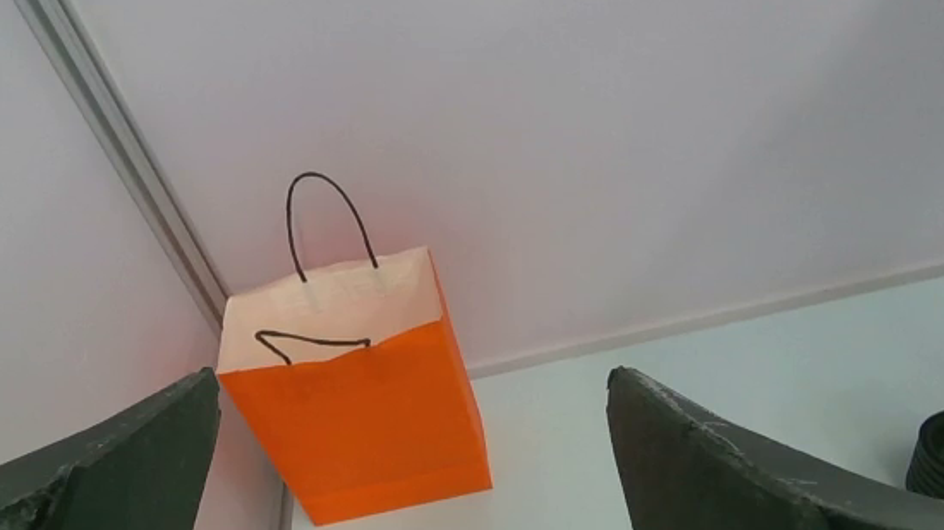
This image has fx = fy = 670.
How far ahead of the fingertips, in the direction they point, is the orange bag at column 340, row 369? Give it in millimetres. Return JSON.
Answer: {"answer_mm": 243}
How far is the orange bag at column 340, row 369 displaced sideways from the gripper fingers? Give it in millimetres. Return JSON. Count right as positive.
Answer: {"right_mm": -64}
